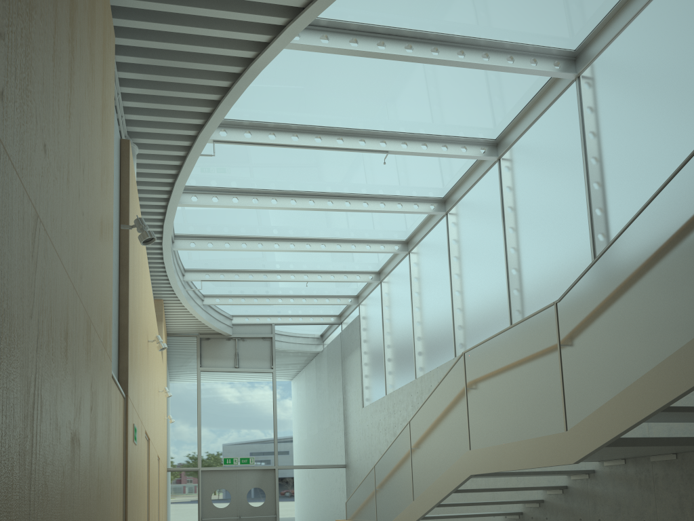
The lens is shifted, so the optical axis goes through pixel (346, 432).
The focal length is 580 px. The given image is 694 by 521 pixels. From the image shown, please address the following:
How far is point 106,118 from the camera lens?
3.13 meters

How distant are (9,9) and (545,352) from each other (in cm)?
398

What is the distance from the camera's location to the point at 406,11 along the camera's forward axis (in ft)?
18.5

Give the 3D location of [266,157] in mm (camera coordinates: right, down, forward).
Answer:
(-1109, -3806, 7949)

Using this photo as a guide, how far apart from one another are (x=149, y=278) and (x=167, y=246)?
2.46 metres

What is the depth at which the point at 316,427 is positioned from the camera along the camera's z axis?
15.8 meters

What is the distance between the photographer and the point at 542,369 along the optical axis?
4.59 meters

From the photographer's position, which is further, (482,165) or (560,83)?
(482,165)

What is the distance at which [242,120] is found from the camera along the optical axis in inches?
279

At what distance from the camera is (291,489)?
15.4m

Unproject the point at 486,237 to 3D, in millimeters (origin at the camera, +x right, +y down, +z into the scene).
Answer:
(2067, -2905, 8544)

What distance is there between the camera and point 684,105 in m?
5.16

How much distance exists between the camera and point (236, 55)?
5.32 m

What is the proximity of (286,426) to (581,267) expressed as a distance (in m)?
10.2

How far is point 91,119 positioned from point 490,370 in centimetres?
381

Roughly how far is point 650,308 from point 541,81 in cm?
486

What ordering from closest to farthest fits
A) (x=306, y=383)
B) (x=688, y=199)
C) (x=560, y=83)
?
(x=688, y=199) → (x=560, y=83) → (x=306, y=383)

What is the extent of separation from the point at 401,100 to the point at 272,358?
9.31 meters

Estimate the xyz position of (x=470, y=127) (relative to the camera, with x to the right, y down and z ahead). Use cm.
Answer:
(166, -409, 773)

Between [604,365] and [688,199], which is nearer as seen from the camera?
[688,199]

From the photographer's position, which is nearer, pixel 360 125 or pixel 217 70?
pixel 217 70

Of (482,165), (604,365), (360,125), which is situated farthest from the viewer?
(482,165)

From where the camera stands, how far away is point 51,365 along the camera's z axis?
5.90ft
